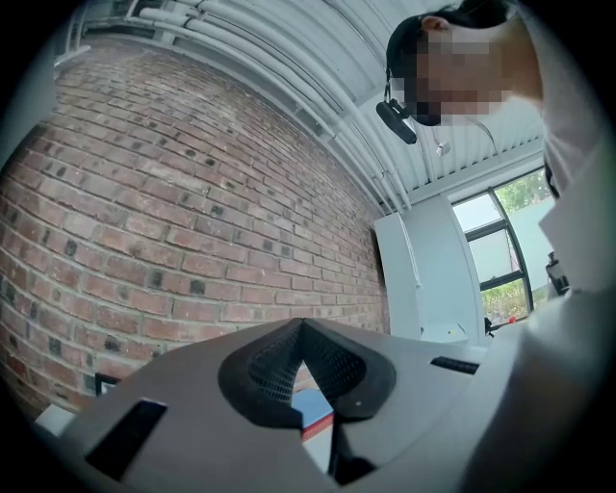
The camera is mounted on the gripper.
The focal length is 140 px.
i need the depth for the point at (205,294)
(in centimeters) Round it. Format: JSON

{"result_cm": 33}

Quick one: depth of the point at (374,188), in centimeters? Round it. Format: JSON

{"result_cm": 177}

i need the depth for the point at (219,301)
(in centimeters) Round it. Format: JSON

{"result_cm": 35}

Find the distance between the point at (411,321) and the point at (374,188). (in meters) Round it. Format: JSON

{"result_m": 1.62}

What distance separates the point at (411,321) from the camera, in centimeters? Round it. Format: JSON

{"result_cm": 93}

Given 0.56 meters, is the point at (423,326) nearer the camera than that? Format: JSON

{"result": false}

